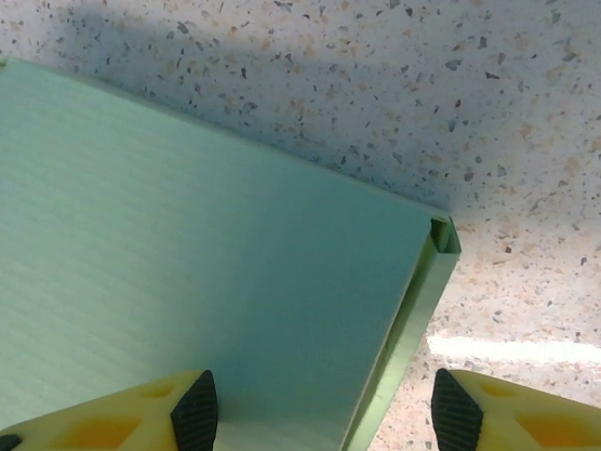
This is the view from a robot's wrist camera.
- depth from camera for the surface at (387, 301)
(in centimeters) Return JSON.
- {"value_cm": 10.3}
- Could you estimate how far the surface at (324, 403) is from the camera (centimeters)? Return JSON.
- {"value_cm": 9.8}
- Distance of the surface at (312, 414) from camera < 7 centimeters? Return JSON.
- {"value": false}
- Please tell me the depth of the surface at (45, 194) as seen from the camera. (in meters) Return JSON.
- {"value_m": 0.125}
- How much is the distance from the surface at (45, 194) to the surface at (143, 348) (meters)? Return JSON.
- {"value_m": 0.055}
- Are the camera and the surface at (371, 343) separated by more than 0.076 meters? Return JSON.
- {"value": true}
